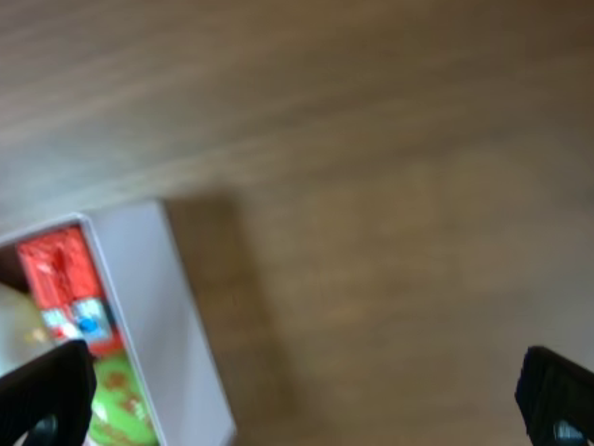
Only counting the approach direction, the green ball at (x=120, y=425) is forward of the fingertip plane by 109 mm.
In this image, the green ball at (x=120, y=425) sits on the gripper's left.
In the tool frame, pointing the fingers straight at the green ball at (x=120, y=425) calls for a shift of 116 mm left and 159 mm down.
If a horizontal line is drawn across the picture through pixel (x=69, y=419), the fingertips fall above it.
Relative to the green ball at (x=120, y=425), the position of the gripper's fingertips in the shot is higher.
